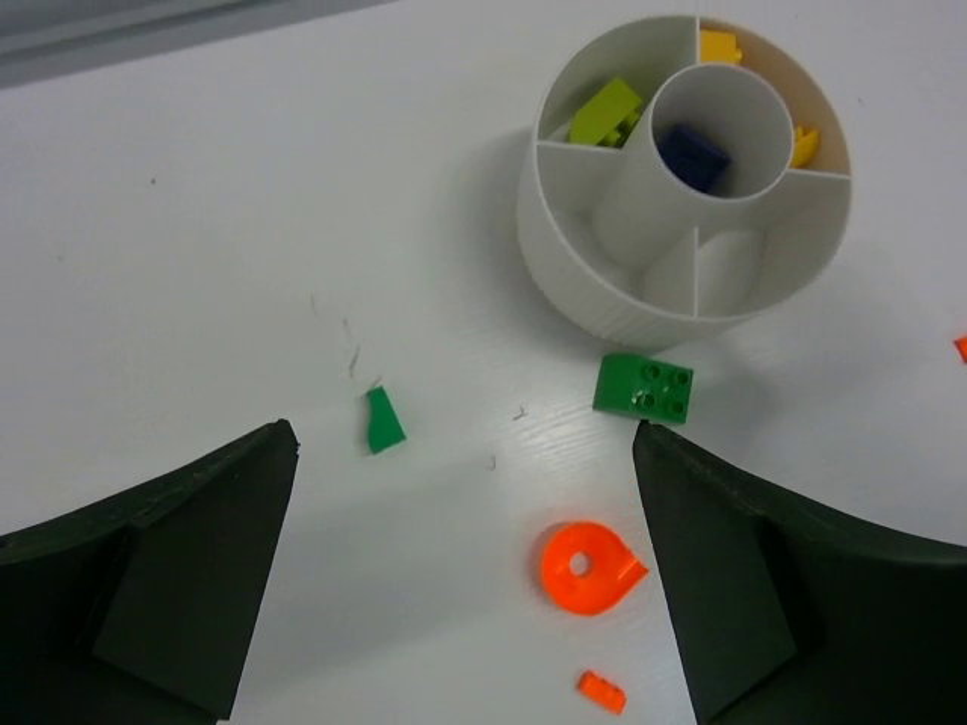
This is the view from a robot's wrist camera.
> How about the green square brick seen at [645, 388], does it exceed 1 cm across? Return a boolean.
True
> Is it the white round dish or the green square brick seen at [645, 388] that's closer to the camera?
It looks like the white round dish is nearer.
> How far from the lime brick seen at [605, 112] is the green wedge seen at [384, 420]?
About 19.5 cm apart.
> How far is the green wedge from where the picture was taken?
It's 31.3 cm away.
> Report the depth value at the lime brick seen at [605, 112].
About 30.0 cm from the camera.
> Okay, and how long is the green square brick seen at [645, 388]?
It's about 5.1 cm long.
